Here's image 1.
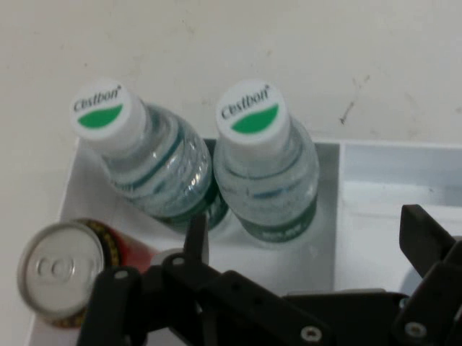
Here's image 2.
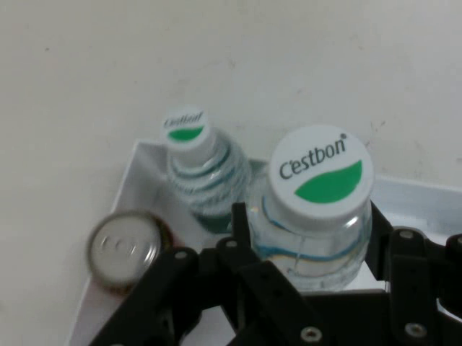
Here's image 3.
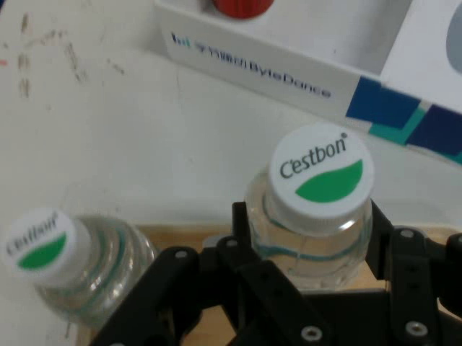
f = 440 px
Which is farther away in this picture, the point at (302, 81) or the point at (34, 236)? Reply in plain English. The point at (302, 81) is further.
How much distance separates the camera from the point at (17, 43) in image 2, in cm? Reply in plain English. Approximately 58.5 centimeters.
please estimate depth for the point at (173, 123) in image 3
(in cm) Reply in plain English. The camera is 43.2 centimeters from the point at (173, 123) in image 3.
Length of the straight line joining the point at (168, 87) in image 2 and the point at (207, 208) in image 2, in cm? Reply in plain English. roughly 25.1 centimeters
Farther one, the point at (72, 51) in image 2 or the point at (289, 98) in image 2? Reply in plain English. The point at (72, 51) in image 2 sits farther back.
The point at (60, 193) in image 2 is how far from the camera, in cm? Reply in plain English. About 48.0 centimeters from the camera.
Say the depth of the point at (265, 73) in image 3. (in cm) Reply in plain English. Close to 40.2 centimeters.
